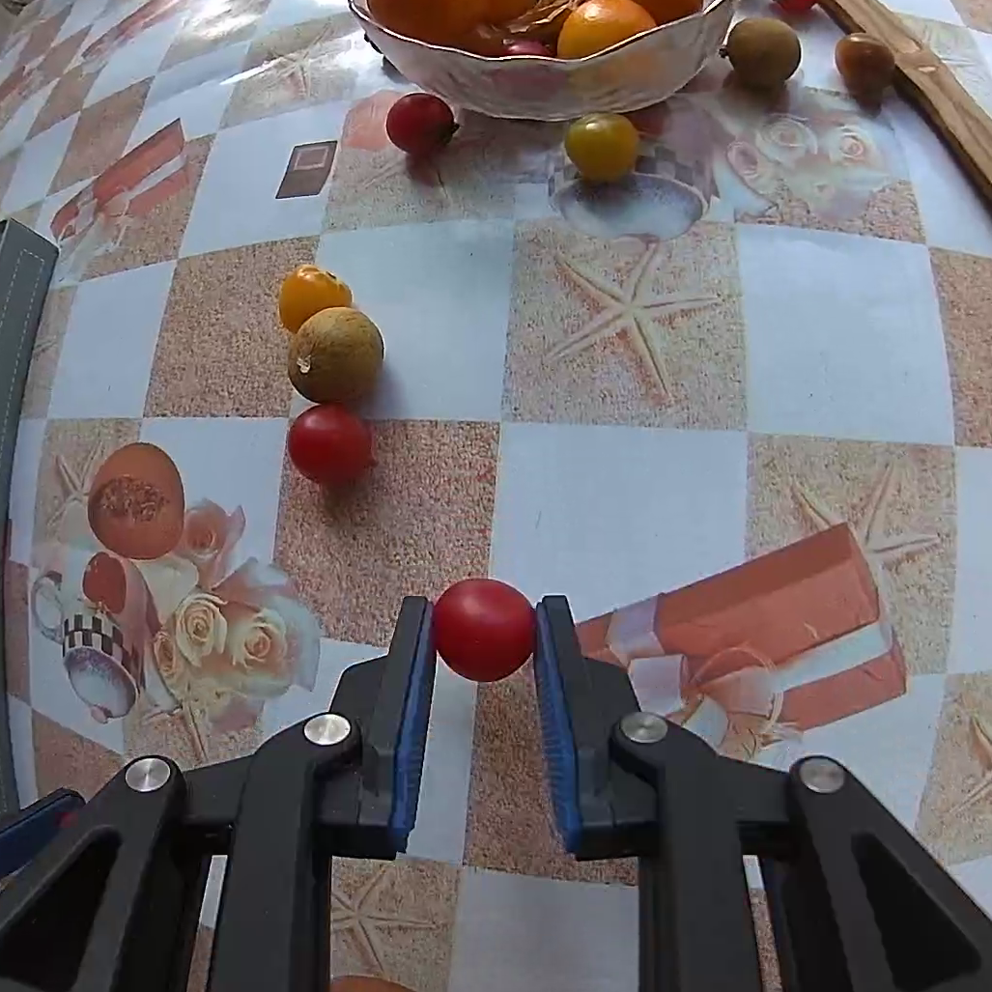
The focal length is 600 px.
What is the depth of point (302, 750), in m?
0.072
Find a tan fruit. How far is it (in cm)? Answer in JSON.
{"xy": [337, 354], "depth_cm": 14.7}
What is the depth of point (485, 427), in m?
0.158
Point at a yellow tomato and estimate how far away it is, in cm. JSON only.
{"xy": [313, 297], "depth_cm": 16.0}
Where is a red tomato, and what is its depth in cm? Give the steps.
Location: (329, 443)
Edge pixels: (286, 446), (374, 446)
Apparent size = 374 − 286 = 88 px
Real size ≈ 2.3 cm
Distance from the camera = focal length × real size ÷ apparent size = 600 × 2.3 ÷ 88 = 15.7 cm
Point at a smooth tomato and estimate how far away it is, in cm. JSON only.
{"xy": [484, 630], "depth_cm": 10.9}
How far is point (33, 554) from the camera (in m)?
0.195
